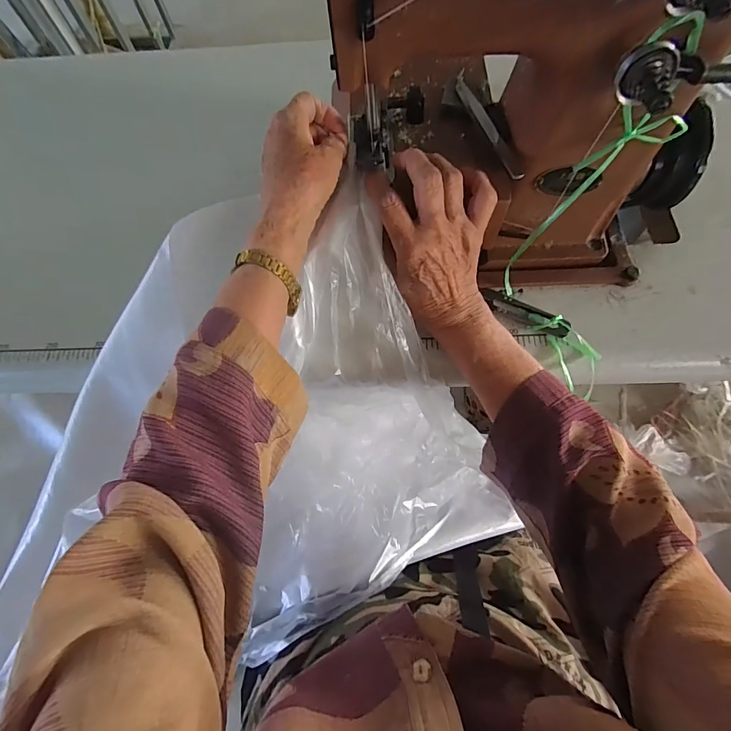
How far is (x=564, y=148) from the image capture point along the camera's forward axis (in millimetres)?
302

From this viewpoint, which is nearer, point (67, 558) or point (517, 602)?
point (67, 558)

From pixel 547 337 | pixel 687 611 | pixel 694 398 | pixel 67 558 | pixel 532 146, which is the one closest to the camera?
pixel 67 558

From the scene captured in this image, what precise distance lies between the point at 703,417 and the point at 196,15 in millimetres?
2440

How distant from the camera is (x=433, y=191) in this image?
0.30 meters

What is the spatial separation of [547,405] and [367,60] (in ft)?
0.90

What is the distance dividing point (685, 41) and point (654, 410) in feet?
3.45

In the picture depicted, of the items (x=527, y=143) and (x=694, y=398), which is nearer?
(x=527, y=143)

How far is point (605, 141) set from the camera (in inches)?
11.08

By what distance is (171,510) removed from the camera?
0.21 meters

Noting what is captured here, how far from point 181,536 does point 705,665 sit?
27.4 centimetres

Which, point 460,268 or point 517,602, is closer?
point 460,268

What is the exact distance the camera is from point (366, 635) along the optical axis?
0.999 feet

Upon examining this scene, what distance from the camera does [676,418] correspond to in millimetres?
1028

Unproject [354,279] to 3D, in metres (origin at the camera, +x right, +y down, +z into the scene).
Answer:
(-0.010, -0.075, 0.344)

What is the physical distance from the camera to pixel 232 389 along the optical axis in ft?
0.82

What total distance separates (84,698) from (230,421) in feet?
0.44

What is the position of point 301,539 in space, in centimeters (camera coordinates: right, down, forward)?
(-7.3, 20.1, 45.5)

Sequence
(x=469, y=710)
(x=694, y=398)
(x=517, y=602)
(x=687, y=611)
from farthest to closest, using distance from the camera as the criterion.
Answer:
(x=694, y=398), (x=517, y=602), (x=469, y=710), (x=687, y=611)

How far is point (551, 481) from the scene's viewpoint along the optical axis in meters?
0.30

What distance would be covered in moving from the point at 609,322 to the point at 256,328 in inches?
12.84

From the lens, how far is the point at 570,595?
29.2 centimetres

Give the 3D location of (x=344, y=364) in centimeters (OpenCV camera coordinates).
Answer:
(-2.0, -0.1, 38.1)
